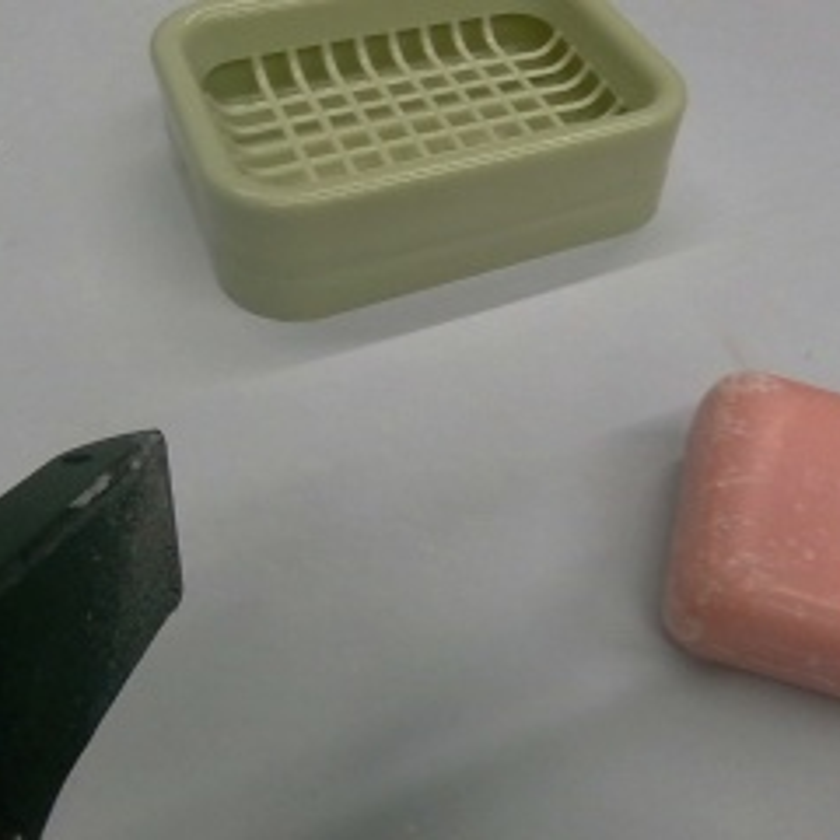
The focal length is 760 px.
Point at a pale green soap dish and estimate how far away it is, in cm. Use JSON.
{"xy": [334, 96], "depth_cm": 20.4}
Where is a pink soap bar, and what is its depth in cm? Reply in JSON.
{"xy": [792, 456], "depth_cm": 13.4}
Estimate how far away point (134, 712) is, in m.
0.130
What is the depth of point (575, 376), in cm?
17.6
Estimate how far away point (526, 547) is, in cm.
15.2
